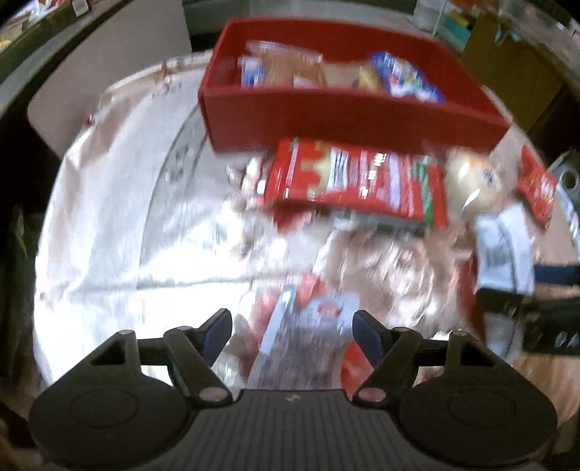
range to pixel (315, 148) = 19.6 centimetres
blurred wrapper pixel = (308, 326)
